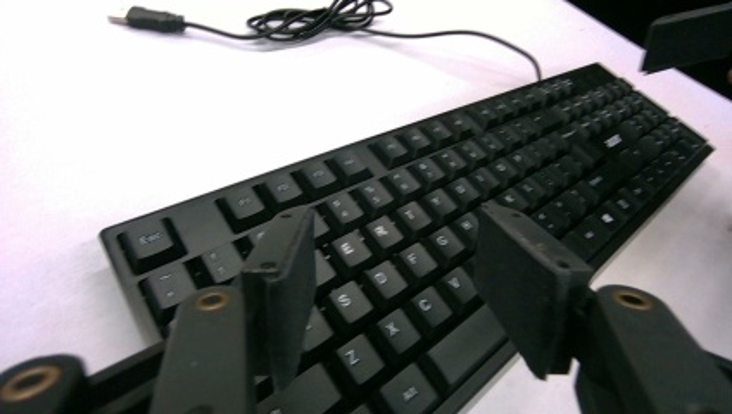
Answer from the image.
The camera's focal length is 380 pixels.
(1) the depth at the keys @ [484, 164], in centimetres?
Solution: About 22.4 centimetres.
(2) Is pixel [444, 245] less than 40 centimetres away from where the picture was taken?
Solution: Yes
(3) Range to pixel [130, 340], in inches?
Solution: Looks like 5.3 inches.
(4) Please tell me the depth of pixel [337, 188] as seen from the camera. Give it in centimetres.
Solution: It's about 18.1 centimetres away.
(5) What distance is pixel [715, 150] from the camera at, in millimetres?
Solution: Around 350 millimetres.
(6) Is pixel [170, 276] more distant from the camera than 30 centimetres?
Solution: No
